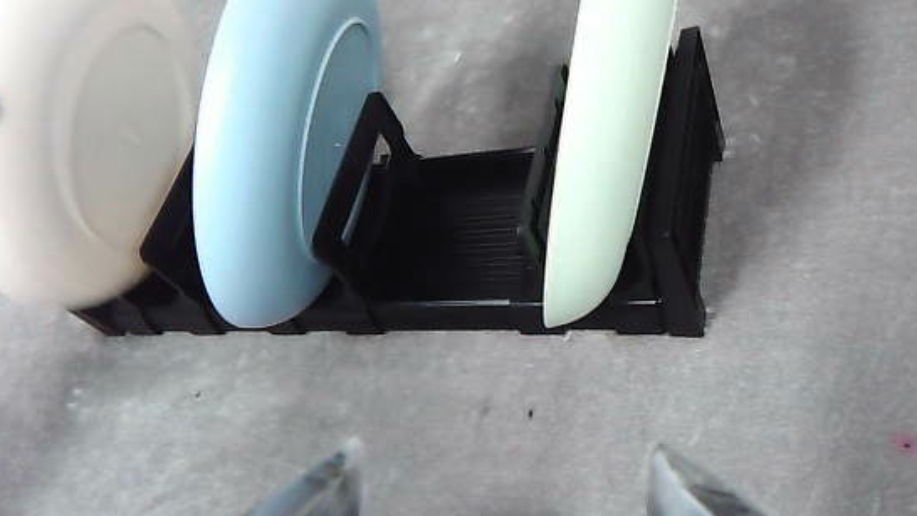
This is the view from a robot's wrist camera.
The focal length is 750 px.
Fingertips: closer than 100 mm to the light blue plate at pixel (294, 69)?
no
